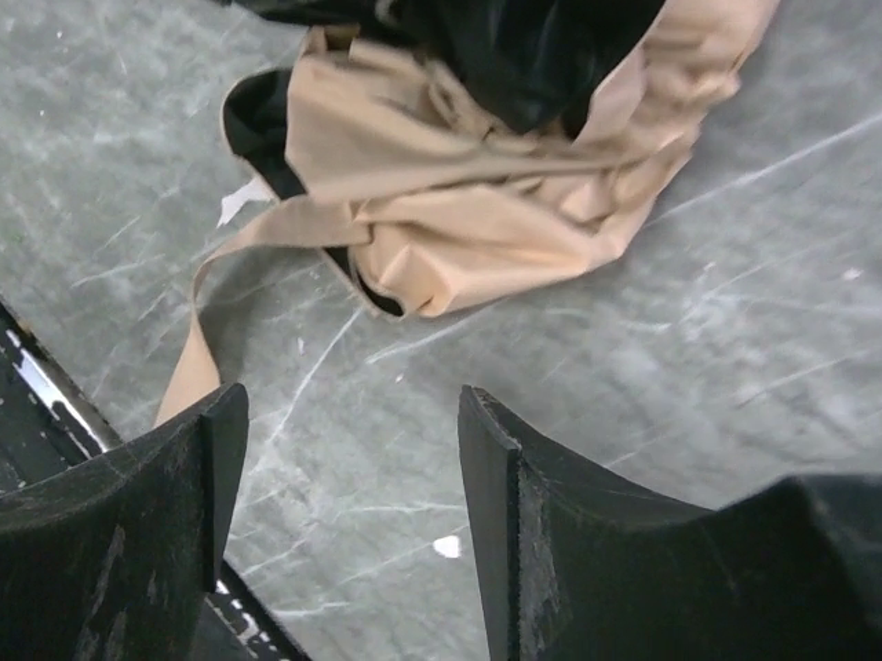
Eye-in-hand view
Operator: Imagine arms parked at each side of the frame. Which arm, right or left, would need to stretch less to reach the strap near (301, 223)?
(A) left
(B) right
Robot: (A)
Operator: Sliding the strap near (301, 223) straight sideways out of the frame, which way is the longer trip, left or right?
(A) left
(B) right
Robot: (B)
